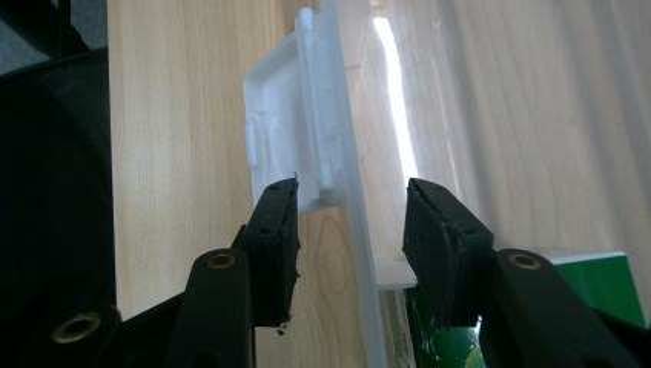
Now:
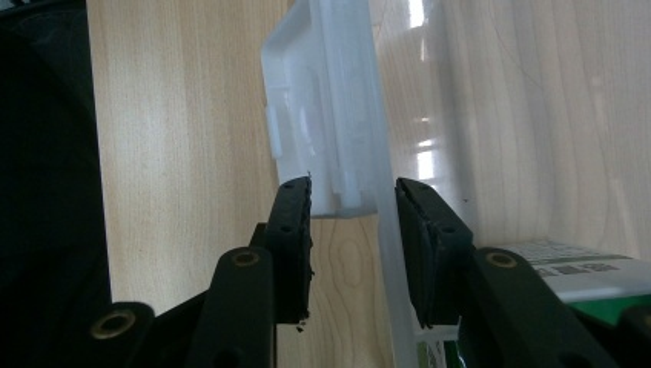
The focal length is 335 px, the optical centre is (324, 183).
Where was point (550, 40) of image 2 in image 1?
[494, 76]
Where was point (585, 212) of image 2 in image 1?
[538, 218]
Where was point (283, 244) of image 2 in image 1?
on the gripper
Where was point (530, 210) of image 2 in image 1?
[490, 218]
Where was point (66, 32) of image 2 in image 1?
[84, 84]
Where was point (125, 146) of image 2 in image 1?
[135, 174]
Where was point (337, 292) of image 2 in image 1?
[323, 298]
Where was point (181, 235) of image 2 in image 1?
[183, 251]
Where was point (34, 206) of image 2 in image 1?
[47, 234]
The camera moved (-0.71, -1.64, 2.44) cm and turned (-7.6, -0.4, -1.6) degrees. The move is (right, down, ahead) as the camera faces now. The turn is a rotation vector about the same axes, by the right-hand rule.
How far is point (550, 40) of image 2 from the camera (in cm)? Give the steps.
In image 1: (494, 76)
Lens distortion: small
Without the rotation = (494, 76) rotated by (7.6, 0.4, 1.6) degrees = (510, 29)
Parallax in x = 510 − 550 = -40 px
Pixels from centre = 510 − 324 = 186 px
Depth = (focal length × move right − pixels from centre × move ahead) / parallax = (335 × (-0.71) − 186 × 2.44) / (-40) = (-237.85 − 453.84) / (-40) = -691.69 / (-40) = 17.3 cm
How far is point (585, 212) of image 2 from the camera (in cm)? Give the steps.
In image 1: (538, 218)
Lens distortion: small
Without the rotation = (538, 218) rotated by (7.6, 0.4, 1.6) degrees = (540, 179)
Parallax in x = 540 − 585 = -45 px
Pixels from centre = 540 − 324 = 216 px
Depth = (focal length × move right − pixels from centre × move ahead) / parallax = (335 × (-0.71) − 216 × 2.44) / (-45) = (-237.85 − 527.04) / (-45) = -764.89 / (-45) = 17.0 cm
